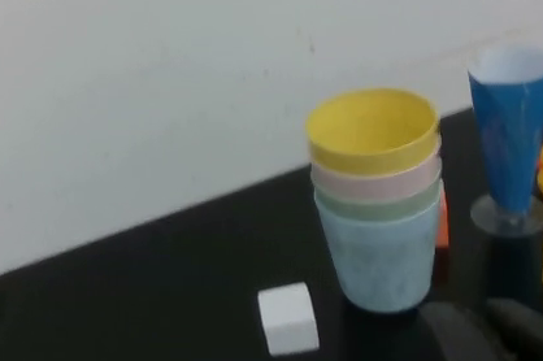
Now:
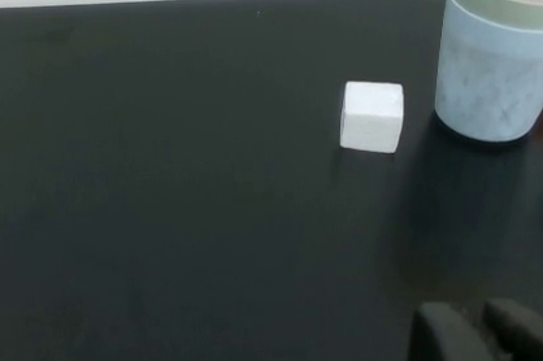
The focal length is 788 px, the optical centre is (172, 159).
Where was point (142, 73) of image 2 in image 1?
[78, 330]
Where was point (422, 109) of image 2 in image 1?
[332, 297]
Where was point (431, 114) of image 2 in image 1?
[342, 298]
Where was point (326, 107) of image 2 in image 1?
[250, 317]
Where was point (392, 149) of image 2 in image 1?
[317, 346]
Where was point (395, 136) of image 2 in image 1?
[314, 335]
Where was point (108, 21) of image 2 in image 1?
[36, 283]
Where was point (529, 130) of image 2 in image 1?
[428, 289]
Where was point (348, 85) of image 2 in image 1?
[260, 296]
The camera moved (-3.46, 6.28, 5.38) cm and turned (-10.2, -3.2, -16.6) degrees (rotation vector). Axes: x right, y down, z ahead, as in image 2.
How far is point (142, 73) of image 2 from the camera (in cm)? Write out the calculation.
Same point in image 1: (78, 330)
Lens distortion: small
Corrected for the turn = (78, 330) rotated by (10.2, 3.2, 16.6) degrees = (99, 162)
Disparity in y = 162 − 73 = 89 px
Pixels from centre = 162 − 159 = 3 px
Depth = (focal length × move down − pixels from centre × move ahead) / disparity = (788 × 6.28 − 3 × 5.38) / 89 = (4948.64 − 16.14) / 89 = 4932.5 / 89 = 55.4 cm
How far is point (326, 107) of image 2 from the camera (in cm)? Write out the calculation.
Same point in image 1: (250, 317)
Lens distortion: small
Corrected for the turn = (250, 317) rotated by (10.2, 3.2, 16.6) degrees = (264, 199)
Disparity in y = 199 − 107 = 92 px
Pixels from centre = 199 − 159 = 40 px
Depth = (focal length × move down − pixels from centre × move ahead) / disparity = (788 × 6.28 − 40 × 5.38) / 92 = (4948.64 − 215.2) / 92 = 4733.44 / 92 = 51.5 cm
